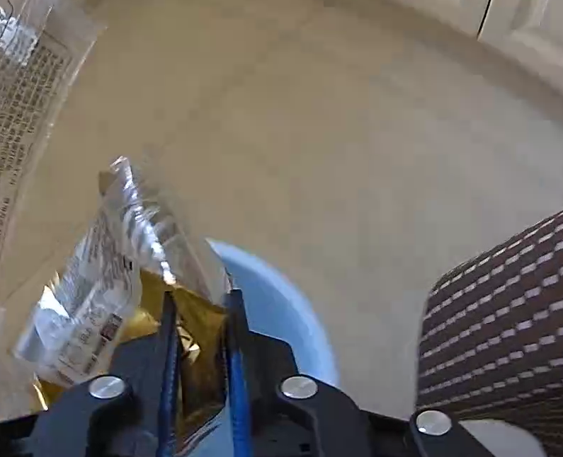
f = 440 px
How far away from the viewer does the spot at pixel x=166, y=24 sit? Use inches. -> 33.5
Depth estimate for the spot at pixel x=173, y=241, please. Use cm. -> 11.8
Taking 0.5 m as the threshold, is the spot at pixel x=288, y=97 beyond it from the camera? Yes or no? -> yes
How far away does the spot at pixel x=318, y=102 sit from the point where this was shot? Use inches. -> 29.4
